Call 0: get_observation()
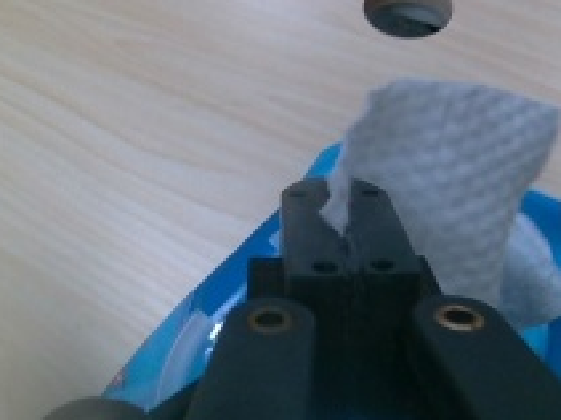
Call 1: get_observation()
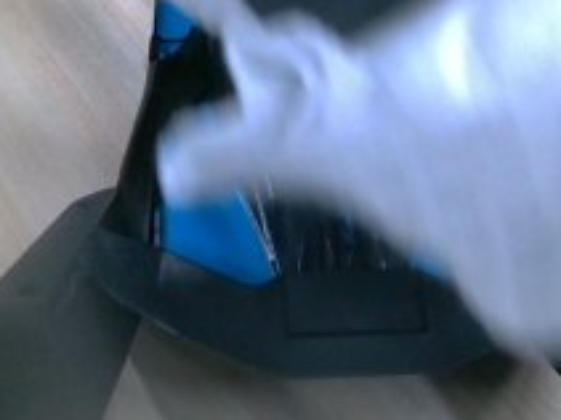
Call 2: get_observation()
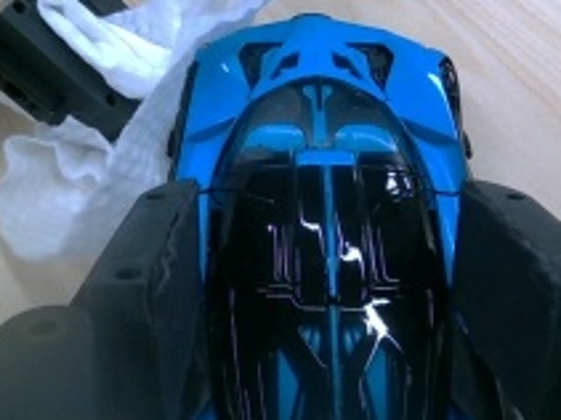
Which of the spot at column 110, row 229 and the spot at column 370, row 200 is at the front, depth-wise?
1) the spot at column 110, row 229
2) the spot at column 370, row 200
2

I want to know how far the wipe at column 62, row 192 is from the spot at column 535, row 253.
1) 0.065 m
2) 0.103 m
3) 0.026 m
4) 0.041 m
2

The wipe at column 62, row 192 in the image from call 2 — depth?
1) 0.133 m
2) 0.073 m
1

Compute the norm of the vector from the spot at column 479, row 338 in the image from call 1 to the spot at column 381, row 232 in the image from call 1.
0.015 m

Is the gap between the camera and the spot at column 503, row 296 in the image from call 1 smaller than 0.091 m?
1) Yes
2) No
1

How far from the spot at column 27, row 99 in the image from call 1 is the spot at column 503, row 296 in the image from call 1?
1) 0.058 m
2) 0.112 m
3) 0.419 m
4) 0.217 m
2

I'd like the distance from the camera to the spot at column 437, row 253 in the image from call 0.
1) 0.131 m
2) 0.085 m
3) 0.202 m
1

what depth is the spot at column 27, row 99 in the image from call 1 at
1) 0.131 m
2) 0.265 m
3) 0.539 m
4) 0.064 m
1

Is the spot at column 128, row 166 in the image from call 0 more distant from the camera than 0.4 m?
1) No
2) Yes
1

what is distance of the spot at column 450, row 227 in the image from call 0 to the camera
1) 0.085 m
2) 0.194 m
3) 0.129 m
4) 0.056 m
3

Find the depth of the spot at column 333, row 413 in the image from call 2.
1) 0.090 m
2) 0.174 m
1

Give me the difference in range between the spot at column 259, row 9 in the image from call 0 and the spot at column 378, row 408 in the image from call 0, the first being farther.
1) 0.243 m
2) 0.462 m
1

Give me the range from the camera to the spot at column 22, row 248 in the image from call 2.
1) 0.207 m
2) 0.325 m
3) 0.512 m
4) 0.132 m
4

